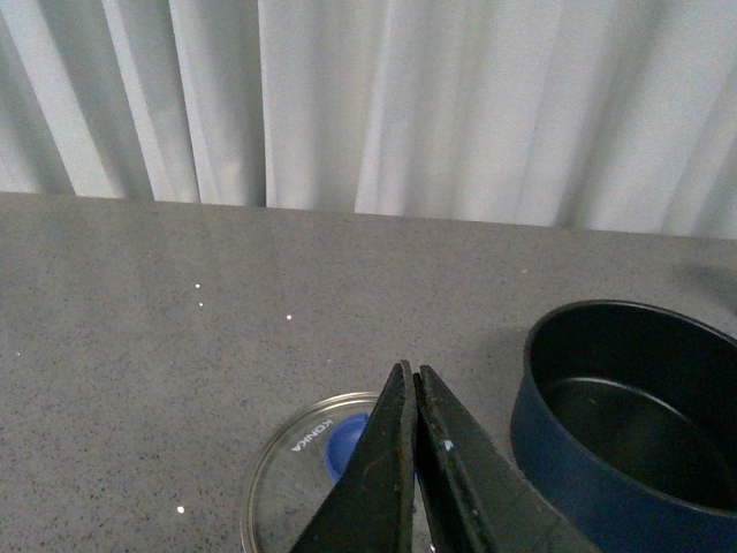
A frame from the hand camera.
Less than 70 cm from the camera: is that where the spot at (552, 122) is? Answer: Yes.
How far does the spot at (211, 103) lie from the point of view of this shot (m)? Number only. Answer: 0.562
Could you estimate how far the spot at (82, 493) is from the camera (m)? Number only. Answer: 0.306
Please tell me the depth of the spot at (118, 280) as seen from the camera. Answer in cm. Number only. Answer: 52.0
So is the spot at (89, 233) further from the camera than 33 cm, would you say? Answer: Yes.
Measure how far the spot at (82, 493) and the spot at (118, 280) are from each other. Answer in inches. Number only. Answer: 10.8
